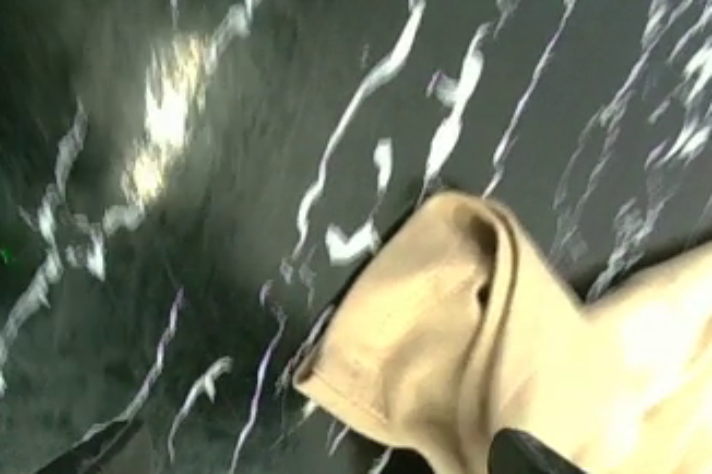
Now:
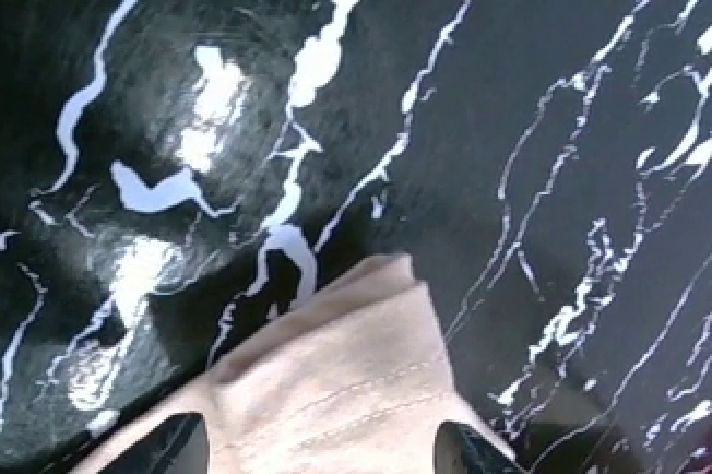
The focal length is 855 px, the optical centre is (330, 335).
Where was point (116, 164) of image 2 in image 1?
[330, 237]
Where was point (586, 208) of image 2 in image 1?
[617, 200]
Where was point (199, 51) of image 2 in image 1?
[378, 155]
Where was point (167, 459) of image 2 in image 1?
on the gripper
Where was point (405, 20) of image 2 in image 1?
[497, 105]
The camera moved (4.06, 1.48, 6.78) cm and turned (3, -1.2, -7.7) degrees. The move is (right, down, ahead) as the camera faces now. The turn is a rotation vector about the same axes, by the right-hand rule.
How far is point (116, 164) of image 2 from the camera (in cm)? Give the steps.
Match in image 1: (330, 237)
Lens distortion: small
Corrected for the turn = (330, 237) rotated by (-3, 1.2, 7.7) degrees = (358, 284)
Shift in x = 358 - 116 = 242 px
Pixels from centre = 358 - 330 = 28 px
Depth = (focal length * move right - pixels from centre * move ahead) / shift = (855 * 4.06 - 28 * 6.78) / 242 = (3471.3 - 189.84) / 242 = 3281.46 / 242 = 13.6 cm
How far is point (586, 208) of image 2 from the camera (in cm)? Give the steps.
Match in image 1: (617, 200)
Lens distortion: small
Corrected for the turn = (617, 200) rotated by (-3, 1.2, 7.7) degrees = (648, 285)
Shift in y = 285 - 208 = 77 px
Pixels from centre = 285 - 335 = -50 px
Depth = (focal length * move down - pixels from centre * move ahead) / shift = (855 * 1.48 - (-50) * 6.78) / 77 = (1265.4 - (-339)) / 77 = 1604.4 / 77 = 20.8 cm
